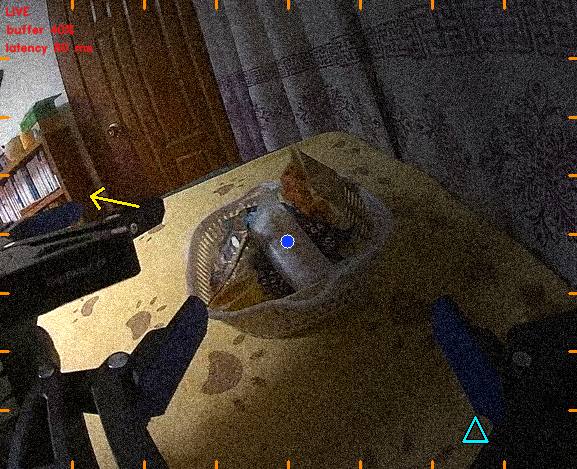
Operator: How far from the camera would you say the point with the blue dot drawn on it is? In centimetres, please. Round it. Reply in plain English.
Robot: The picture puts the point with the blue dot drawn on it at a depth of 20cm.
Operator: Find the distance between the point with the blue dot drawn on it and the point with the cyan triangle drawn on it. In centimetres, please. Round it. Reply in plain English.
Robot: The vector from the point with the blue dot drawn on it to the point with the cyan triangle drawn on it has a length of 18cm.
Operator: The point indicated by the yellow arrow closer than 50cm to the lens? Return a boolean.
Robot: False
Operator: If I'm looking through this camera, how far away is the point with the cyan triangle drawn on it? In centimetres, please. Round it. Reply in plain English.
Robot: The depth of the point with the cyan triangle drawn on it is 12cm.
